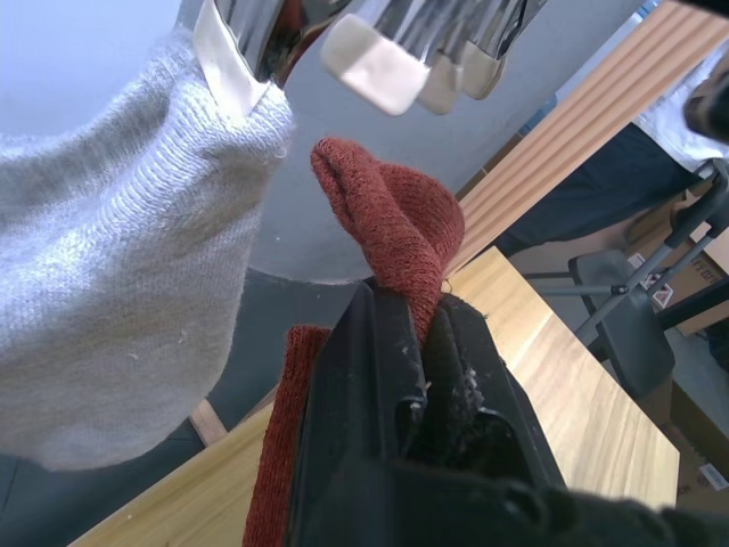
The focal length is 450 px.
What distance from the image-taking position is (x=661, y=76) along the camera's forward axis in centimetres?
29.9

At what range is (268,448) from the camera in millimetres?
90

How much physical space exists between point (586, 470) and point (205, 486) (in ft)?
0.938

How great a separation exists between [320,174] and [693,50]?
1.027ft

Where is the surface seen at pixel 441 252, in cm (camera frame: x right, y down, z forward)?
(1.6, -0.5, 9.4)

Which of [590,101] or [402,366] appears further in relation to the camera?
[590,101]

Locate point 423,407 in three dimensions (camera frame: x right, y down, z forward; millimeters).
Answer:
(8, 18, 61)

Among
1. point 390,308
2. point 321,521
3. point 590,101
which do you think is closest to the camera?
point 321,521

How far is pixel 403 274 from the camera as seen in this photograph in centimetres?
7.9

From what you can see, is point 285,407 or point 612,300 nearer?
point 285,407

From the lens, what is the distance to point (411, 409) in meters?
0.060

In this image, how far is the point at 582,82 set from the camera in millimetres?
339

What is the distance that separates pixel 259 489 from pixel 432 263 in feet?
0.187

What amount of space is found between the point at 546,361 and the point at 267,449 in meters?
0.368

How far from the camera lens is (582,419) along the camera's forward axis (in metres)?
0.380

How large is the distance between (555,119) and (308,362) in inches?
13.66

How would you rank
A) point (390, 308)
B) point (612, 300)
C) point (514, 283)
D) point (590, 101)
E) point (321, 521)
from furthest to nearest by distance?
point (612, 300), point (514, 283), point (590, 101), point (390, 308), point (321, 521)

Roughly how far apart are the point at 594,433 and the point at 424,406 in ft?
1.262

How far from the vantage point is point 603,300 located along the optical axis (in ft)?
3.605

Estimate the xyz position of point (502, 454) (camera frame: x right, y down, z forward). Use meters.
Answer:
(0.019, 0.024, 0.061)

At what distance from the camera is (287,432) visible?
86 millimetres

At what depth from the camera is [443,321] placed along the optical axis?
74 millimetres
